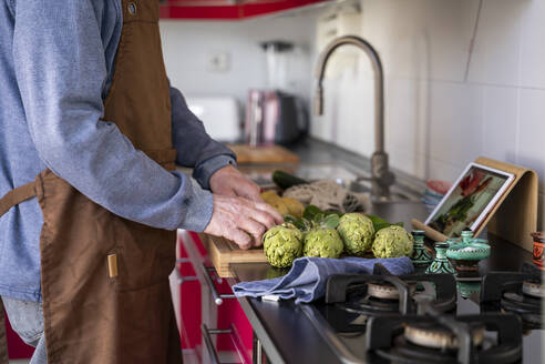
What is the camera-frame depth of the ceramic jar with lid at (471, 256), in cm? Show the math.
Edge pixels: (468, 229), (468, 276)
Actual size parallel to the image plane ≈ 8.4 cm
Size in the image = 276 - 229 = 47 px
Focal length ≈ 720 px
Distance = focal length * actual size / size in the image = 720 * 8.4 / 47 = 128.7 cm
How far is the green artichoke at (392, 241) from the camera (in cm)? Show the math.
Edge pixels: (372, 244), (413, 244)
Actual size parallel to the image plane ≈ 7.3 cm
Size in the image = 413 - 372 = 41 px
Distance = focal length * actual size / size in the image = 720 * 7.3 / 41 = 128.2 cm
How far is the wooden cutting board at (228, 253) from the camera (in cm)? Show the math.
Edge pixels: (203, 243), (266, 260)
Actual size parallel to the image plane ≈ 12.2 cm
Size in the image = sqrt((266 - 203)^2 + (260 - 243)^2) = 65 px
Distance = focal length * actual size / size in the image = 720 * 12.2 / 65 = 135.1 cm
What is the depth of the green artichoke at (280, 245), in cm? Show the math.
Edge pixels: (284, 223), (284, 268)
Actual size parallel to the image plane ≈ 7.8 cm
Size in the image = 268 - 223 = 45 px
Distance = focal length * actual size / size in the image = 720 * 7.8 / 45 = 124.8 cm
